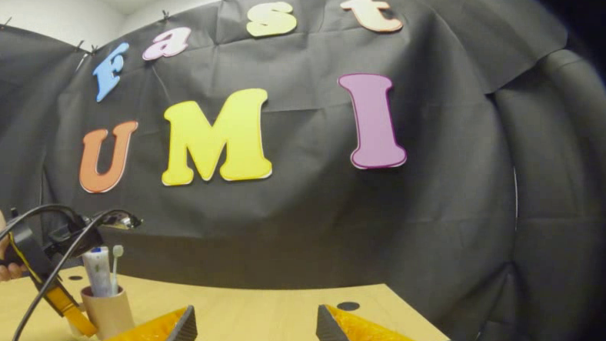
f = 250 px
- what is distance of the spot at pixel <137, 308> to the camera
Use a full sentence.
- The z-distance from the camera to the spot at pixel <137, 308> is 38.7 cm.
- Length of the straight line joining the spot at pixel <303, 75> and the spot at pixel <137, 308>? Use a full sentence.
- The distance of the spot at pixel <303, 75> from the spot at pixel <137, 308> is about 86.5 cm.
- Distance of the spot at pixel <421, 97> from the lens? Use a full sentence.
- The spot at pixel <421, 97> appears at a camera distance of 64.8 cm.
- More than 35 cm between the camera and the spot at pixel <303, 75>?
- yes
